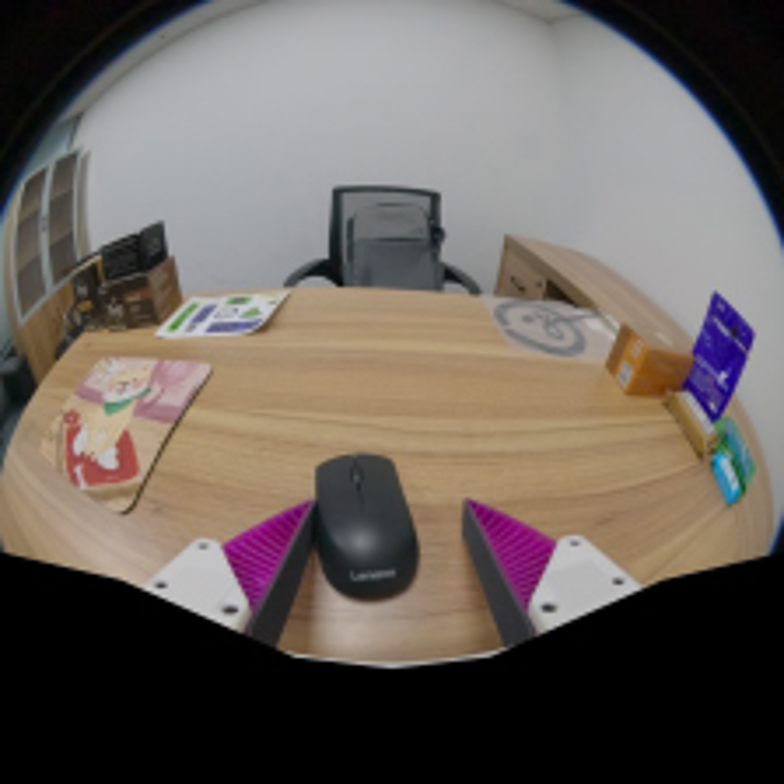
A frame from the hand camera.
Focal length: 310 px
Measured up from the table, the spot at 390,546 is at four centimetres.
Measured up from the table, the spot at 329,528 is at three centimetres.
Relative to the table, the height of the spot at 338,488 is three centimetres.
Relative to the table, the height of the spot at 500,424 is zero centimetres.
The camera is twenty centimetres above the table.
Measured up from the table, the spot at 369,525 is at four centimetres.
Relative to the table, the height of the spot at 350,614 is zero centimetres.
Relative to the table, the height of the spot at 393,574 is three centimetres.
